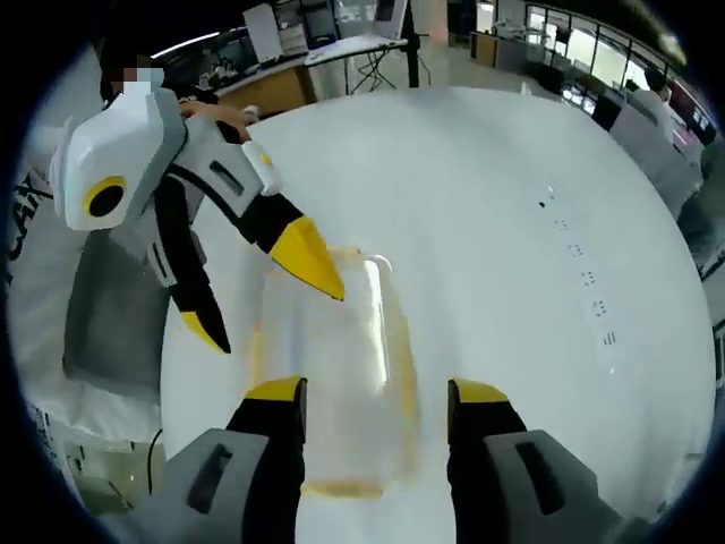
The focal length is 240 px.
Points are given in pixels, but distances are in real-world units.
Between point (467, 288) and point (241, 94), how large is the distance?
2.13m

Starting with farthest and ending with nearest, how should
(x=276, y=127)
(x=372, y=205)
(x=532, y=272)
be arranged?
(x=276, y=127)
(x=372, y=205)
(x=532, y=272)

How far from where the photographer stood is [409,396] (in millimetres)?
195

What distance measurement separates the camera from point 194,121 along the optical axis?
76 mm

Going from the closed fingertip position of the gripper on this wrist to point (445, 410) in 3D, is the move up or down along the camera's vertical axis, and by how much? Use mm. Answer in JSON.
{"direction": "down", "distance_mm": 65}

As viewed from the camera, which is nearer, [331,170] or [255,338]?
[255,338]

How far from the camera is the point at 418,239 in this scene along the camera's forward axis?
270 mm

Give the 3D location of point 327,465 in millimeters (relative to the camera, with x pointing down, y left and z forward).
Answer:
(176, 41, 170)

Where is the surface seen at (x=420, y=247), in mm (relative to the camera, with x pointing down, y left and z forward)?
(-32, -55, 264)

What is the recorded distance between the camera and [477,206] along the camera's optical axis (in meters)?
0.28

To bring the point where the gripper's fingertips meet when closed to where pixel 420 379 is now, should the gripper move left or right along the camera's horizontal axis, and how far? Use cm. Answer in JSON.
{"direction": "right", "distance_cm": 3.3}

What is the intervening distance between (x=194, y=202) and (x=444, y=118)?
1.782ft

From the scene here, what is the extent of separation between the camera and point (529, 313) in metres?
0.21

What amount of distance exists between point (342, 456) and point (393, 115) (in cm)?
57.6

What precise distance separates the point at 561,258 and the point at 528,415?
191mm

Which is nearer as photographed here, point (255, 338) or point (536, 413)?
point (536, 413)

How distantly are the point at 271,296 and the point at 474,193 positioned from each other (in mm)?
293

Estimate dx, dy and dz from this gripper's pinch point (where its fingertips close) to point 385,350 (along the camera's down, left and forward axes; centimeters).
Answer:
(1.4, -0.1, 9.0)

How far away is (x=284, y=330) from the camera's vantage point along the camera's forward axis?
9.42 inches

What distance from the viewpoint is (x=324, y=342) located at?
229mm

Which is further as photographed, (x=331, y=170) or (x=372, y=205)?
(x=331, y=170)

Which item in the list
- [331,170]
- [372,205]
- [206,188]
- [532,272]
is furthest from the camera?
[331,170]

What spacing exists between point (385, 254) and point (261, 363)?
18.2 centimetres

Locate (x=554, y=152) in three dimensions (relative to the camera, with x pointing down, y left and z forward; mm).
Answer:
(-254, -373, 335)

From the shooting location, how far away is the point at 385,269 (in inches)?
10.16

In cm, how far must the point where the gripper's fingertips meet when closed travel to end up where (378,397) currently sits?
8.9

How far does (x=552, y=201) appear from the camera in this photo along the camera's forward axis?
0.28 meters
